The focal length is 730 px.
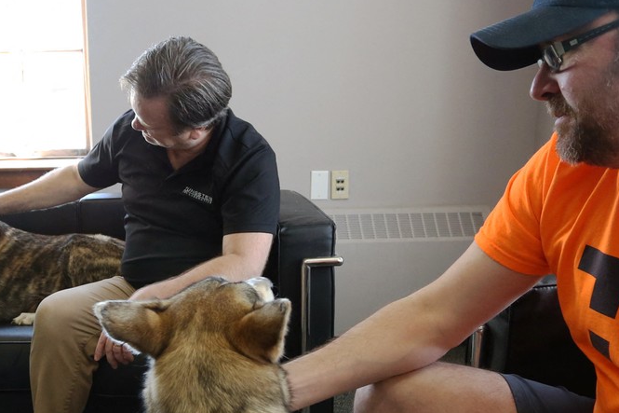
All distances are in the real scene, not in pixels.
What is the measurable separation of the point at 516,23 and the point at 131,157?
1.61 metres

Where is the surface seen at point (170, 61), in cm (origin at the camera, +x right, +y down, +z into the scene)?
(-42, -43, 224)

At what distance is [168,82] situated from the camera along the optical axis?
7.27 feet

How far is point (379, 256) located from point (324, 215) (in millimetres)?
1300

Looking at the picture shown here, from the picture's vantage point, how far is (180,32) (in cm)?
357

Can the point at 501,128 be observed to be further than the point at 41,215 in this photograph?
Yes

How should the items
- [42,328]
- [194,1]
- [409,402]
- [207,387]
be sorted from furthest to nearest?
[194,1] → [42,328] → [409,402] → [207,387]

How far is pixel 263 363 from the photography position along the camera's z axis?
1108 mm

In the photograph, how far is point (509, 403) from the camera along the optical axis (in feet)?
4.83

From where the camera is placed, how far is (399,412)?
149 cm

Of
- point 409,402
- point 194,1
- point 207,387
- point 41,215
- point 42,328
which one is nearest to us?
point 207,387

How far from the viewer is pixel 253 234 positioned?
7.57 feet

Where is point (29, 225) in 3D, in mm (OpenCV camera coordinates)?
(-1188, 76, 2993)

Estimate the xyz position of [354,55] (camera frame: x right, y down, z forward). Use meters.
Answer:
(0.19, -0.71, 3.75)

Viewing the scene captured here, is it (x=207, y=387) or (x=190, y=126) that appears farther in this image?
(x=190, y=126)

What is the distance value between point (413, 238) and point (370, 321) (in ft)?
7.49

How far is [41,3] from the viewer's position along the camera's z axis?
381 cm

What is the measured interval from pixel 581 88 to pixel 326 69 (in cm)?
257

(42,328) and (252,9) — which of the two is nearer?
(42,328)

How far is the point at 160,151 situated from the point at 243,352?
153cm

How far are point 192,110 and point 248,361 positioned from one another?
129cm

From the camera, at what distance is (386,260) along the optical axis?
3.81 metres

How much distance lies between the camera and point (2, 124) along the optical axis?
3.80 metres
